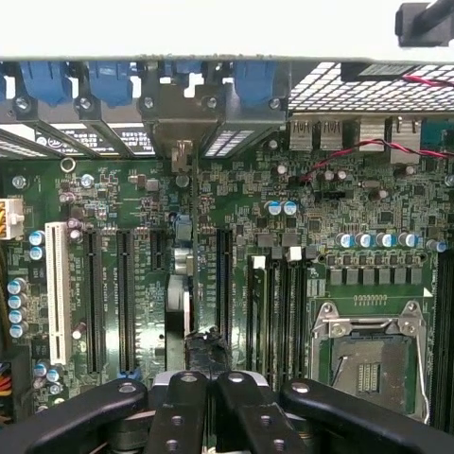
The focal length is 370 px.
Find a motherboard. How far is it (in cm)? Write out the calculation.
Location: (293, 264)
Endpoints: (8, 266), (438, 279)
Size in the image = √((438 - 8)² + (279 - 266)²) = 430 px
Actual size ≈ 27.5 cm
Distance from the camera = focal length · actual size / size in the image = 370 · 27.5 / 430 = 23.7 cm
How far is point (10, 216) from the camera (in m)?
0.210
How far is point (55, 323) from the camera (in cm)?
22.5
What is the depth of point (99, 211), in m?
0.230
